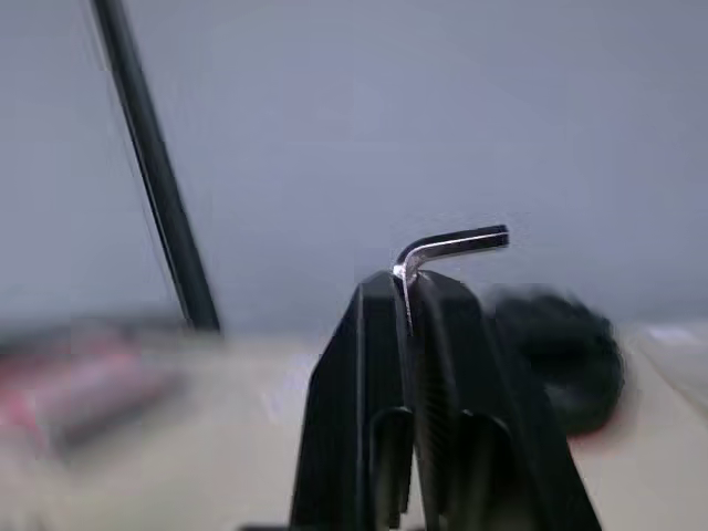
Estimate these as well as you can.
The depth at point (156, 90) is 77 centimetres.
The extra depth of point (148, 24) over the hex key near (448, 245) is 64 centimetres.
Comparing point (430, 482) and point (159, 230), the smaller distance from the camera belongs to point (430, 482).
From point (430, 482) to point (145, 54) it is 86 centimetres.
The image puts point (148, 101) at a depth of 77 centimetres.
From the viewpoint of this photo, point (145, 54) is 75 centimetres away.
